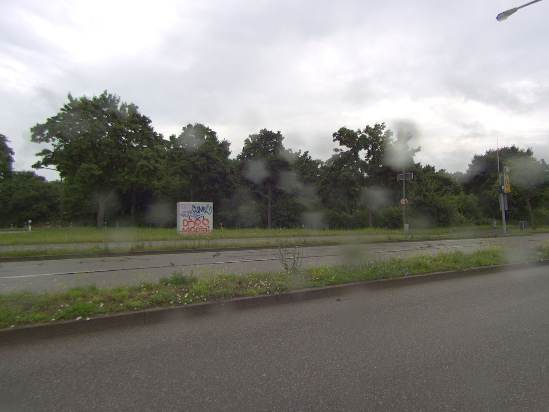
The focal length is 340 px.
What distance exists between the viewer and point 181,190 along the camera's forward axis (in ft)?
171

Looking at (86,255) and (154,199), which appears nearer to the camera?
(86,255)

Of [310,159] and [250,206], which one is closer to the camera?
[250,206]

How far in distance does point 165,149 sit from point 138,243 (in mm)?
31545

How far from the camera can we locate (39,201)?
76.4 metres

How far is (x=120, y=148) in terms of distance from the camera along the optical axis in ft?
127

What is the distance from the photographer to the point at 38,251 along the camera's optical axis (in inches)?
442

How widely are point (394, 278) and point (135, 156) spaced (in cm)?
3133

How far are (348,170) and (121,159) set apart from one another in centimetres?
2341

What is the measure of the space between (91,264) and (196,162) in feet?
110

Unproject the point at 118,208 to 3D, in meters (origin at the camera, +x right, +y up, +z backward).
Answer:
(-26.51, -0.35, -56.47)

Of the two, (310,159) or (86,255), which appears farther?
(310,159)

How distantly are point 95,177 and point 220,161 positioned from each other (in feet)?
51.2

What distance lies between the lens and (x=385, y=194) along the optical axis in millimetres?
78035

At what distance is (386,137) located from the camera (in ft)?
126

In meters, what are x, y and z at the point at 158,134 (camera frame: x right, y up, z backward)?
(-12.41, 7.29, -35.61)

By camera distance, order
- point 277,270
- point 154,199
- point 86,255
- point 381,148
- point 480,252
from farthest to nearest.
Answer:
point 154,199
point 381,148
point 86,255
point 480,252
point 277,270

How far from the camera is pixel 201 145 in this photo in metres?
42.8

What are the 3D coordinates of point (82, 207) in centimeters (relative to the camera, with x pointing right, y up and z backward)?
(-3559, -23, -6160)

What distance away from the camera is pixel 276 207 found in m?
42.0

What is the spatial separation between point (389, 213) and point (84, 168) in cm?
3460

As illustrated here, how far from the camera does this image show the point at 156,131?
121 ft

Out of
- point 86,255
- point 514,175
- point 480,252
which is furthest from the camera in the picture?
point 514,175
